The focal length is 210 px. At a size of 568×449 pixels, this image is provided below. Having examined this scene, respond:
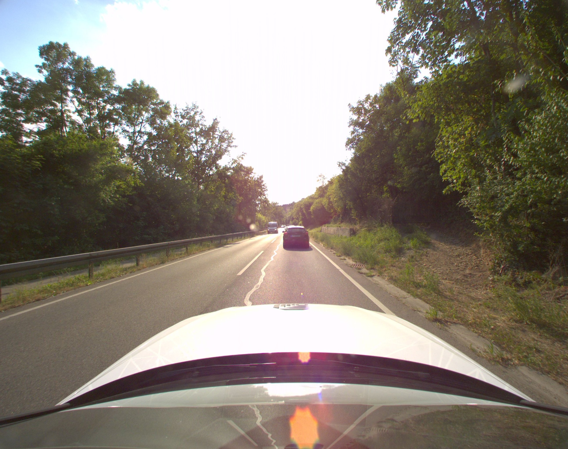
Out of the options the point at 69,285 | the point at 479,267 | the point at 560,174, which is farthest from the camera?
the point at 69,285

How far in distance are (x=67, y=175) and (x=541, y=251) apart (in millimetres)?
18096

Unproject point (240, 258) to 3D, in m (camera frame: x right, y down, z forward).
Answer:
(-2.16, 1.61, 9.75)

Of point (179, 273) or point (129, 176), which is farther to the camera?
point (129, 176)

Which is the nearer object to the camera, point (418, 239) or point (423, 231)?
point (418, 239)

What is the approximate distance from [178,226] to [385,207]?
619 inches

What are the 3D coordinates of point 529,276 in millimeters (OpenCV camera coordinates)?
(4825, 1044, 4244)

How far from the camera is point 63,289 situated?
5264 millimetres

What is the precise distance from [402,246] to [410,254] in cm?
120

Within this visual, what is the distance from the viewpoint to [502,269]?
488cm

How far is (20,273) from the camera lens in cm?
457

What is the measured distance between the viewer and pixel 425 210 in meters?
12.4

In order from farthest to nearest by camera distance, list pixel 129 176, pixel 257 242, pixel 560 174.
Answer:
pixel 257 242 > pixel 129 176 > pixel 560 174

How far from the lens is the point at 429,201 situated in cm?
1194

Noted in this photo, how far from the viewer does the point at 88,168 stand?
10.1 meters

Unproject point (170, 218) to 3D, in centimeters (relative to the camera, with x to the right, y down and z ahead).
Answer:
(-928, -41, 1685)

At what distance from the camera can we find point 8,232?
7.87 m

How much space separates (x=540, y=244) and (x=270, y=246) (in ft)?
41.5

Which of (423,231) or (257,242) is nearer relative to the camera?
(423,231)

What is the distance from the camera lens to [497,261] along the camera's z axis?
17.0 feet

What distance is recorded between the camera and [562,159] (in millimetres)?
3175

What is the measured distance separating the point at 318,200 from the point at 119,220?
3814 cm

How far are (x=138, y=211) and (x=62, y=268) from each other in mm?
11469
